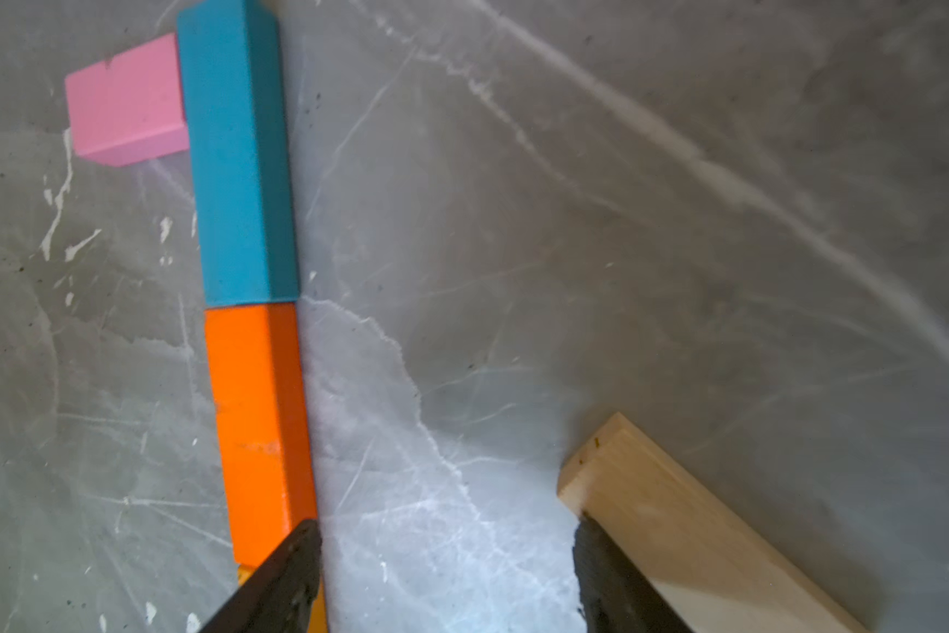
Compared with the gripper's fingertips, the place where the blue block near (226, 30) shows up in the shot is higher.
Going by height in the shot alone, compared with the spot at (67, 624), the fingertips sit higher.
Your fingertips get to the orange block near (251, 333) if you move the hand 65mm left, 31mm up and 49mm forward.
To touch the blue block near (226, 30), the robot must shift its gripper 69mm left, 115mm up and 80mm forward.
